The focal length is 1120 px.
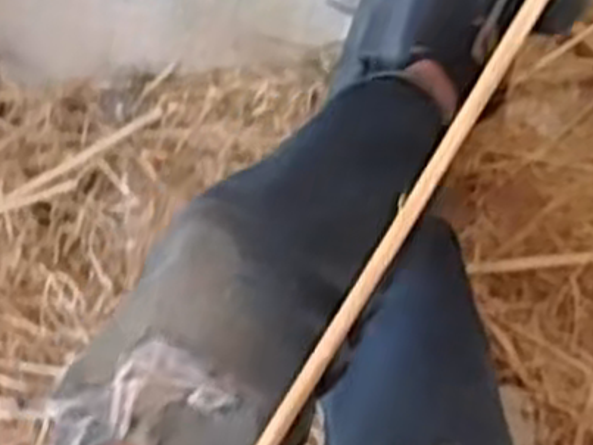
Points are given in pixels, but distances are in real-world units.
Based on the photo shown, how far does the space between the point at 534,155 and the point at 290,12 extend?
0.938 feet

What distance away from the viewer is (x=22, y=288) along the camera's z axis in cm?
102.6

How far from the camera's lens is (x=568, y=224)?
108.8 cm

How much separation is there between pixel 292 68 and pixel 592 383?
0.426 metres

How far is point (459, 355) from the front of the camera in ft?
2.973

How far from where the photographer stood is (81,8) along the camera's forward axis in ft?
3.381

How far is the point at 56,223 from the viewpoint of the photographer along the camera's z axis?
3.514 feet

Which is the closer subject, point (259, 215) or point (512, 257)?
point (259, 215)

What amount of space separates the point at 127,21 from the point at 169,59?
6.7cm

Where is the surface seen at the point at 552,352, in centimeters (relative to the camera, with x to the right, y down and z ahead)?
(21.9, 11.3, 99.1)

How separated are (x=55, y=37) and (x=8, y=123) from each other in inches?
4.24

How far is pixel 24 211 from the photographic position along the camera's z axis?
3.499ft

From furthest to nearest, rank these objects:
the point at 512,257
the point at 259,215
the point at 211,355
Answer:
the point at 512,257 → the point at 259,215 → the point at 211,355

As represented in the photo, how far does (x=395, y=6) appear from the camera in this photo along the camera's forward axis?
41.41 inches

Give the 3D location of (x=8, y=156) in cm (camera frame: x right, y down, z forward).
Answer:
(-28.2, -6.4, 107.0)

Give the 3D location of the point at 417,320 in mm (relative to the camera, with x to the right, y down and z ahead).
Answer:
(90, 74, 854)

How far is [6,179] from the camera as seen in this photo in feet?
3.495

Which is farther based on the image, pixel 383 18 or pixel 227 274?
pixel 383 18

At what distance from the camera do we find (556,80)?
120.8 centimetres

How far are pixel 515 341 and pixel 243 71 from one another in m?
0.380

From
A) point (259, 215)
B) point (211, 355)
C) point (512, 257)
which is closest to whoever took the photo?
point (211, 355)

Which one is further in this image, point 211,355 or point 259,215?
point 259,215

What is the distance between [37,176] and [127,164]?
90 millimetres
